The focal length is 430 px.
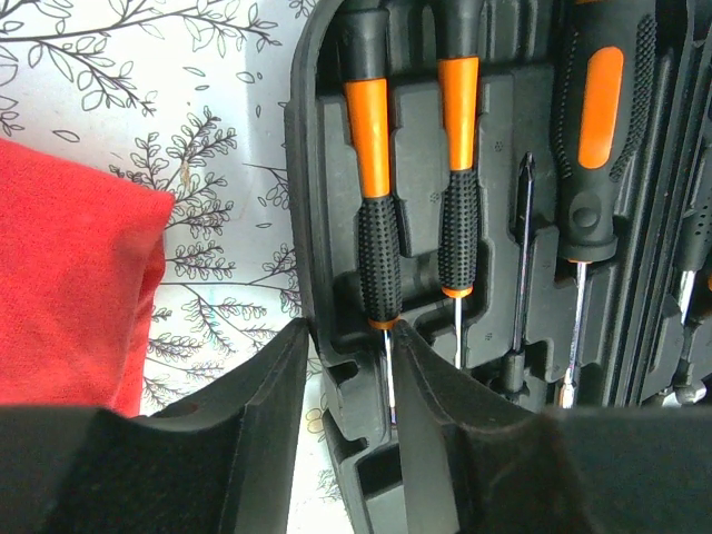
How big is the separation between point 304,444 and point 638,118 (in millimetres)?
176

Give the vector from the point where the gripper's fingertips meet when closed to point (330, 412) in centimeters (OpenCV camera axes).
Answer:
(-0.6, 3.1, 0.7)

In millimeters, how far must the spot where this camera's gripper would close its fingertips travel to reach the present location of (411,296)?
25

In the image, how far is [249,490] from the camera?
65mm

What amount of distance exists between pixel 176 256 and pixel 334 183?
56 millimetres

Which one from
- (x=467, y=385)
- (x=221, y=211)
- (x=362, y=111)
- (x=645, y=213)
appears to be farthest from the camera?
(x=645, y=213)

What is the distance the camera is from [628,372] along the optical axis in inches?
8.37

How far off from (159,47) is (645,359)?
0.807 ft

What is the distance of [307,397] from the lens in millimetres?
175

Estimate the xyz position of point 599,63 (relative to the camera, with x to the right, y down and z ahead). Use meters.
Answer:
(0.078, -0.068, 0.138)

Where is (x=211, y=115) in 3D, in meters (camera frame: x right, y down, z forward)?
(-0.042, -0.046, 0.124)

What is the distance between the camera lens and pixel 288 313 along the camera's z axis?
15.8 cm

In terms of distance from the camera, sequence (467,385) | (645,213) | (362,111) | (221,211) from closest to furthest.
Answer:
(467,385) < (362,111) < (221,211) < (645,213)

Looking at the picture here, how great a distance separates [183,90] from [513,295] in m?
0.133

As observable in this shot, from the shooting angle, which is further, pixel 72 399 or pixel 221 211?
pixel 221 211

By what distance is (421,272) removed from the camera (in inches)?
5.93

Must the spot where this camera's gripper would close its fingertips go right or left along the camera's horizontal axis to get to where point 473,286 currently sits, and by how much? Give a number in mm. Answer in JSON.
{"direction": "right", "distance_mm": 47}

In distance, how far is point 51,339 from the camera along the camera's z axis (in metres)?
0.099

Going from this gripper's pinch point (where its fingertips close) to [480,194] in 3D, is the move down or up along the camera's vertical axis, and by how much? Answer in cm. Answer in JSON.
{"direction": "up", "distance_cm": 4.5}

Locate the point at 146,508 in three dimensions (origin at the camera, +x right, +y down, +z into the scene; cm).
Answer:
(-2.0, 2.2, 4.1)

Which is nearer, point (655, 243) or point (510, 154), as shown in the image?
point (510, 154)

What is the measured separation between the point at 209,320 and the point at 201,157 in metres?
0.054

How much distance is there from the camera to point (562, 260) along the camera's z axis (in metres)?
0.179

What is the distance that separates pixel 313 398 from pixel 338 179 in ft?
0.317

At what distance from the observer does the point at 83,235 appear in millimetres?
99

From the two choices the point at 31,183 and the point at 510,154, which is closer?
the point at 31,183

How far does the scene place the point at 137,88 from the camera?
11.4cm
